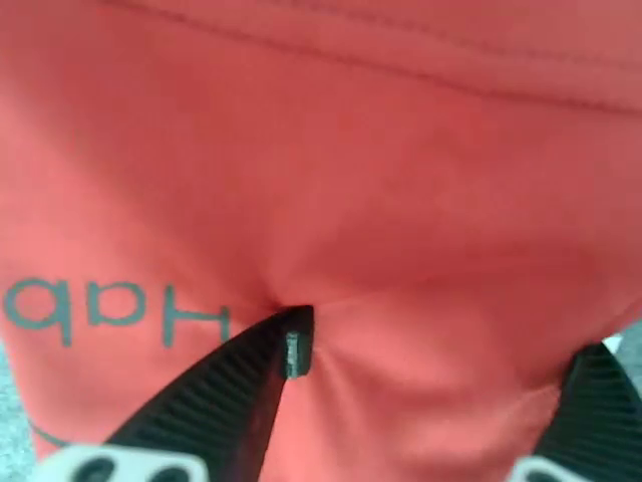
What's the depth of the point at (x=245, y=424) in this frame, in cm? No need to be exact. ~9 cm
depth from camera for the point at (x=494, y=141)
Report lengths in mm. ~111 mm
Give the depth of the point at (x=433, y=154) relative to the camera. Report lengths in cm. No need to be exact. ~11 cm
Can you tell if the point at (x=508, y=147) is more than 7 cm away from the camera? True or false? true
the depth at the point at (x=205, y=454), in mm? ~82 mm
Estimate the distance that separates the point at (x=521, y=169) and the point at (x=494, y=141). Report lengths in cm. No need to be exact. ~1 cm
